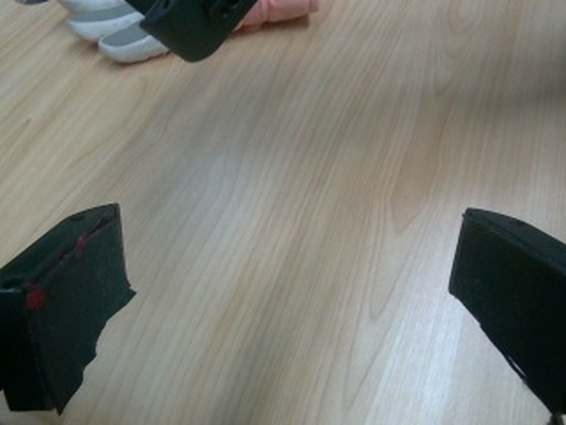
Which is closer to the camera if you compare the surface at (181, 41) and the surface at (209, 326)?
The surface at (181, 41).
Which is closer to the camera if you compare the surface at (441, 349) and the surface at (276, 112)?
The surface at (441, 349).
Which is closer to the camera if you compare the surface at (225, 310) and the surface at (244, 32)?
The surface at (225, 310).
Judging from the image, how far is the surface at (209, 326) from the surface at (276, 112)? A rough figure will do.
Approx. 16 centimetres.
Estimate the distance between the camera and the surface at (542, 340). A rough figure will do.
Approx. 7 centimetres.
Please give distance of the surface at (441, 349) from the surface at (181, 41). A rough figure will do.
Approx. 20 centimetres.
